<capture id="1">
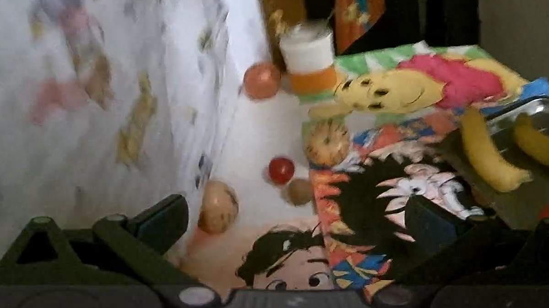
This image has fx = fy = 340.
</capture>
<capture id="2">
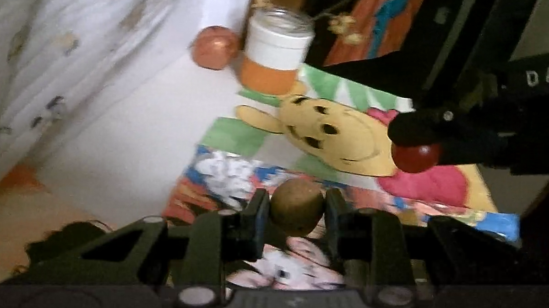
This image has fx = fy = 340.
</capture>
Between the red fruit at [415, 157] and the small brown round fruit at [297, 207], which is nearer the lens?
the small brown round fruit
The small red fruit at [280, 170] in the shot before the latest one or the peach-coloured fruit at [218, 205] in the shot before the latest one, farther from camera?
the small red fruit
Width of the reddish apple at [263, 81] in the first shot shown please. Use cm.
6.3 cm
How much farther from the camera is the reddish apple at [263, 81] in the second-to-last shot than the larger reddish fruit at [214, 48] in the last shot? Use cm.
10.8 cm
